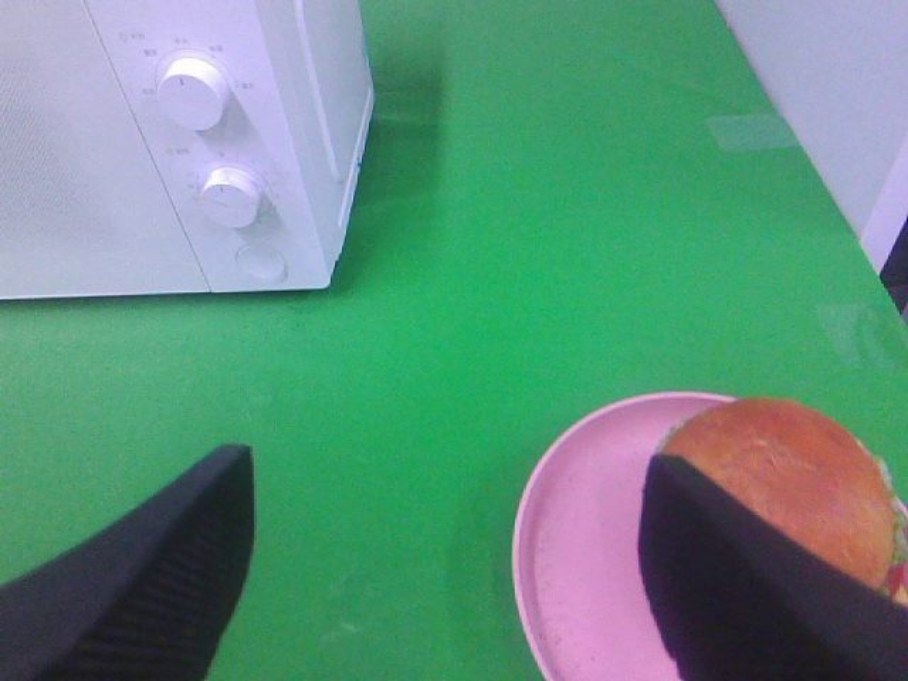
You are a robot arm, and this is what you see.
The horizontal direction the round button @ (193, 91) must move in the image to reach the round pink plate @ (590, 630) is right.
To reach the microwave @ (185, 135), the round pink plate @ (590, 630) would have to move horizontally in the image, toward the left.
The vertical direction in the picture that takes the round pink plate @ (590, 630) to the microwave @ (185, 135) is up.
